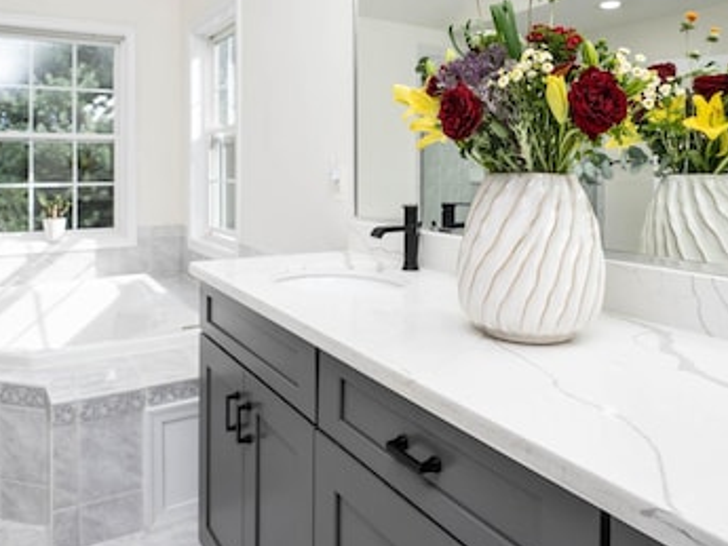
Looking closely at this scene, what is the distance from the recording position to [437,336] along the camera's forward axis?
1106 mm

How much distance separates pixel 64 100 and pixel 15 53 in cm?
35

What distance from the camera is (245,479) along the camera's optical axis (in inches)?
60.2

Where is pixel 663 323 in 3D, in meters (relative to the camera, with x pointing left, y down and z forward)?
(-0.53, 0.09, 1.17)

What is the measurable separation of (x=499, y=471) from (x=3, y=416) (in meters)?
2.02

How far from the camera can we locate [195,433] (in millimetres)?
2260

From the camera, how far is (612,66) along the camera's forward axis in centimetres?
108

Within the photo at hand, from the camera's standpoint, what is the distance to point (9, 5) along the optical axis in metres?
3.63

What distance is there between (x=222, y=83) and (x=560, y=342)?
10.4 ft

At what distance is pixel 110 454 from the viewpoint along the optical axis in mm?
2122

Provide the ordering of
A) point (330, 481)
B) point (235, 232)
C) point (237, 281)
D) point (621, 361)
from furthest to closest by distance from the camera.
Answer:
point (235, 232), point (237, 281), point (330, 481), point (621, 361)

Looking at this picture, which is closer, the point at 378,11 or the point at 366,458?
the point at 366,458

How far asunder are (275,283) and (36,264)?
2.75m

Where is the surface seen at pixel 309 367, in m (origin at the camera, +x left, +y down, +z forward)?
(0.10, 0.17, 1.20)

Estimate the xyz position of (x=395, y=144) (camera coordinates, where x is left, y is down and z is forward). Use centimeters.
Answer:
(-10, -39, 201)

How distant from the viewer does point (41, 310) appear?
346 centimetres

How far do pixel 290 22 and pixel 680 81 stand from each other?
1.89 meters

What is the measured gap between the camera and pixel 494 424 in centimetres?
71

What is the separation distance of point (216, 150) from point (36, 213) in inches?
44.8

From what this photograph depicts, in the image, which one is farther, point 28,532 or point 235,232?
point 235,232

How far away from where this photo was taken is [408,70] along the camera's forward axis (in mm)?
1888

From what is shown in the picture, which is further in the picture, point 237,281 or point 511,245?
point 237,281

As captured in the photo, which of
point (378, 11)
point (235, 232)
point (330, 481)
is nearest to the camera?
point (330, 481)
